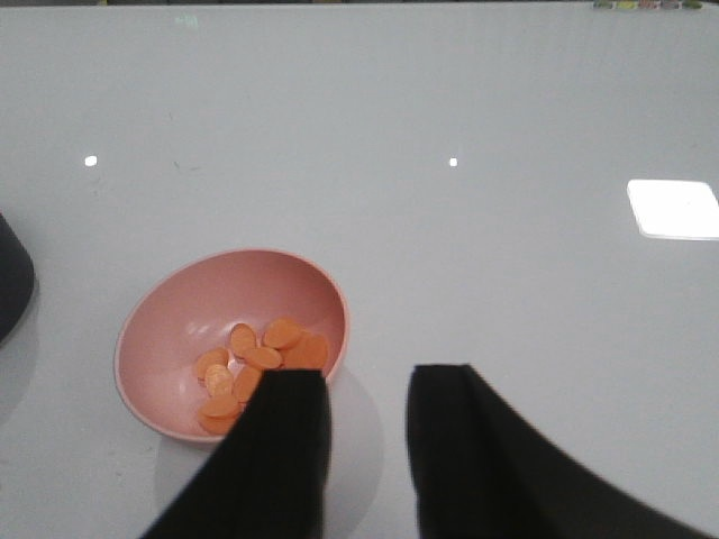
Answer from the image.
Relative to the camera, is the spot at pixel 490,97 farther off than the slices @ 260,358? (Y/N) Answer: Y
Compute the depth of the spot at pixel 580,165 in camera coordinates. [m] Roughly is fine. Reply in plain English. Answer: The spot at pixel 580,165 is at a depth of 0.51 metres.
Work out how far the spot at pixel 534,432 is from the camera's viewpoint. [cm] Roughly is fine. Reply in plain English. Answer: From the lens, the spot at pixel 534,432 is about 9 centimetres away.
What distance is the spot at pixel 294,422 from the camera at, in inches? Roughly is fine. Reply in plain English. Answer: From where the picture was taken, the spot at pixel 294,422 is about 4 inches away.
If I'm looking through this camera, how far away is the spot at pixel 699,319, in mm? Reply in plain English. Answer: The range from the camera to the spot at pixel 699,319 is 386 millimetres.
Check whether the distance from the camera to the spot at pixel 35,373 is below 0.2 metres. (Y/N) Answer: N
